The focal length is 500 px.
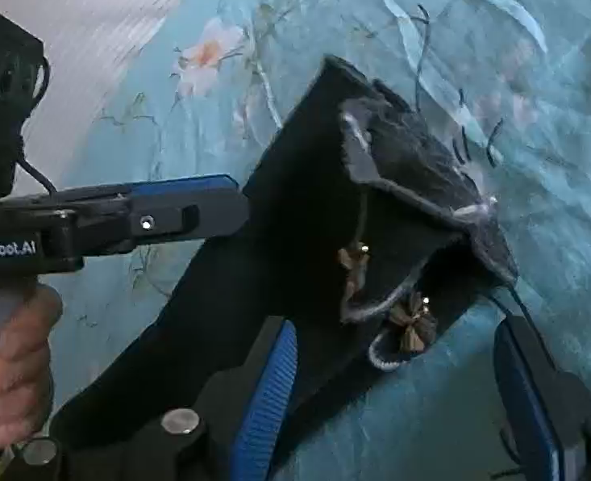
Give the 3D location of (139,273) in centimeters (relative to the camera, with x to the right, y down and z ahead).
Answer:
(-13.7, 3.0, 41.8)

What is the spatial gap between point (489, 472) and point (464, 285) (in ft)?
0.161

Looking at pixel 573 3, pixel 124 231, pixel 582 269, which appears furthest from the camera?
pixel 124 231

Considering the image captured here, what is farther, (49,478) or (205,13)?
(205,13)

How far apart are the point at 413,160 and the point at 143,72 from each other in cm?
53.3

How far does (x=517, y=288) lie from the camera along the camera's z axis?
0.115 m

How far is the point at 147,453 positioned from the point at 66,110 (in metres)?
0.692

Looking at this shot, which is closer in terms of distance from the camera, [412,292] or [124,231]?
[412,292]

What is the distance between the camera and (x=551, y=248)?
0.359 ft

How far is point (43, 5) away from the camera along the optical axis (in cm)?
54.4

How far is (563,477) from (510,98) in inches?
4.43

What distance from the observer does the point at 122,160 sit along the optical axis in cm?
56.2

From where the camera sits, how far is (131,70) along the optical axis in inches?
23.97

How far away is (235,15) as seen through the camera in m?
0.459

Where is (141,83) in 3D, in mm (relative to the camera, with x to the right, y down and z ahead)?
(-196, -187, 572)

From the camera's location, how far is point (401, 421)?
132 millimetres

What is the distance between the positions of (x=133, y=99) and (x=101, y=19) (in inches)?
4.96

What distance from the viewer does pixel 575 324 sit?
3.83 inches

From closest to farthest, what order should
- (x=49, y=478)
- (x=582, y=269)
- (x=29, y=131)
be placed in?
1. (x=49, y=478)
2. (x=582, y=269)
3. (x=29, y=131)

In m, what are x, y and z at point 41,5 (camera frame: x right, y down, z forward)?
(-0.353, -0.295, 0.544)

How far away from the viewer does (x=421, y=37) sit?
0.191 meters

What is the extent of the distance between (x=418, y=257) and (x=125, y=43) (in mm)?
602

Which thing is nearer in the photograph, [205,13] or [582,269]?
[582,269]
